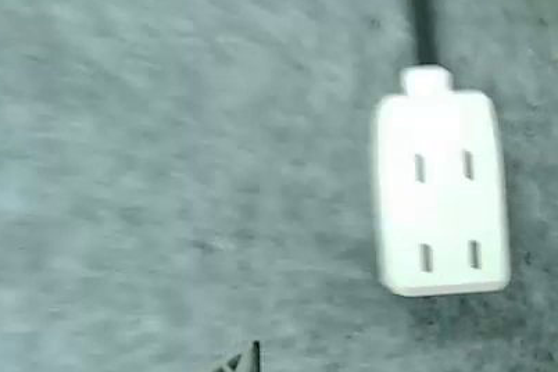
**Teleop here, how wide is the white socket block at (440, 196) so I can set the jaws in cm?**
approximately 3.2 cm

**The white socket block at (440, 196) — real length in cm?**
approximately 5.8 cm

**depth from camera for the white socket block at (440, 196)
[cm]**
approximately 15.3 cm

